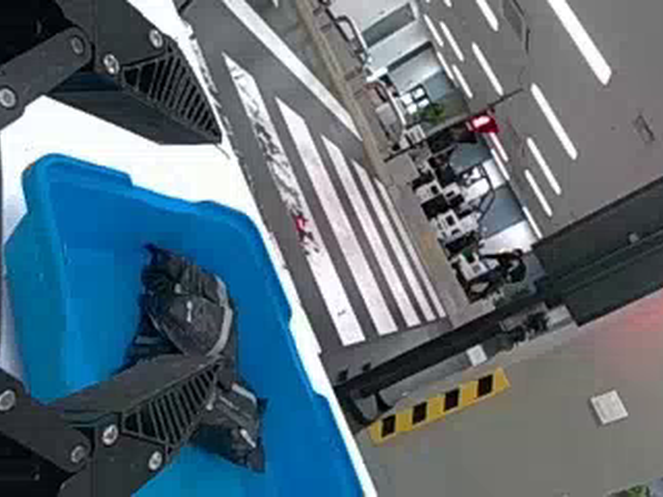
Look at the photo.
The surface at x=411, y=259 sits 601.1 cm from the camera.
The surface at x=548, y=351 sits 213.4 cm from the camera.
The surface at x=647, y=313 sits 196.6 cm from the camera.
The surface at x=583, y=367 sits 205.2 cm from the camera.
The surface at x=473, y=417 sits 223.2 cm from the camera.
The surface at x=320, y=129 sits 492.3 cm from the camera.
